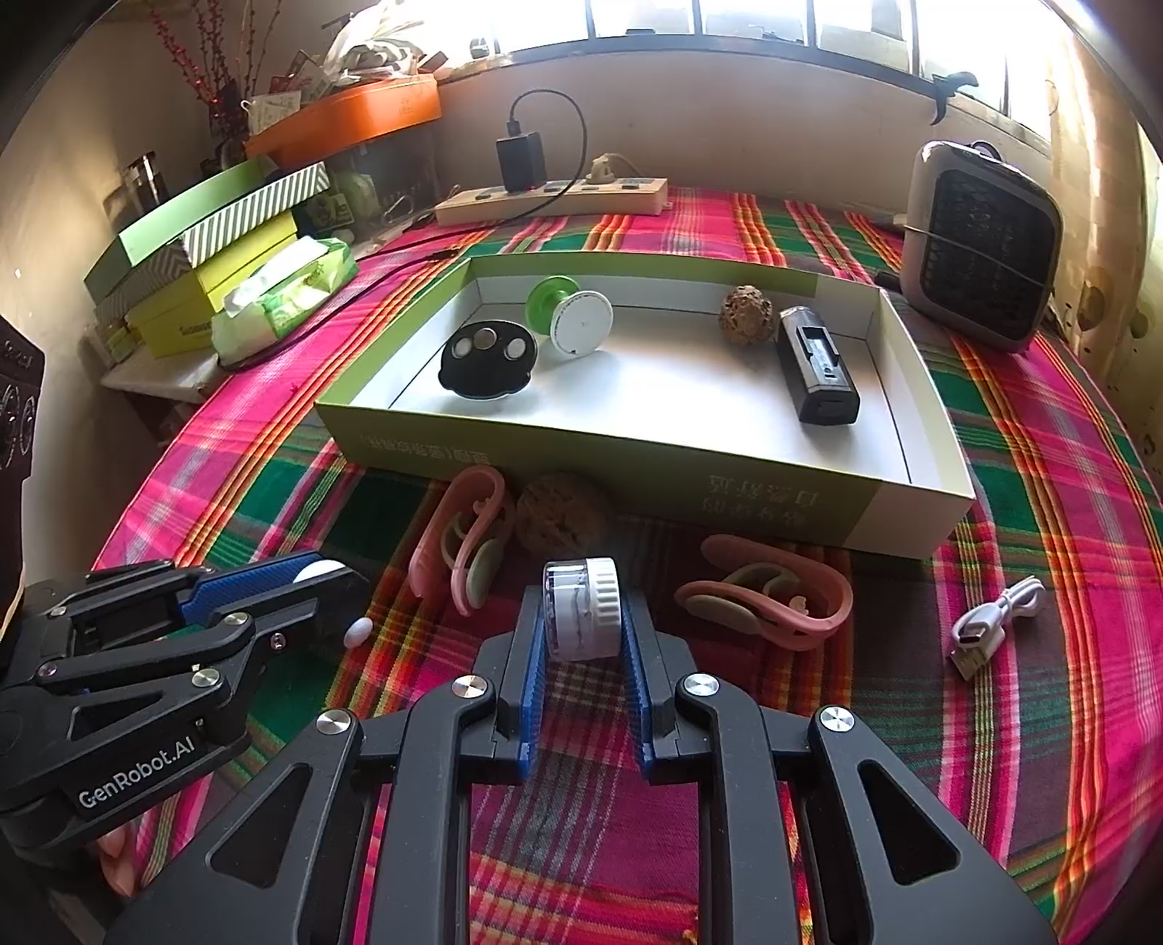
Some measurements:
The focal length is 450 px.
The little jar has a width of 1.9 cm.
Of the little jar and the box, the one farther from the camera is the box.
Seen from the camera, the power strip lies at a depth of 36.8 cm.
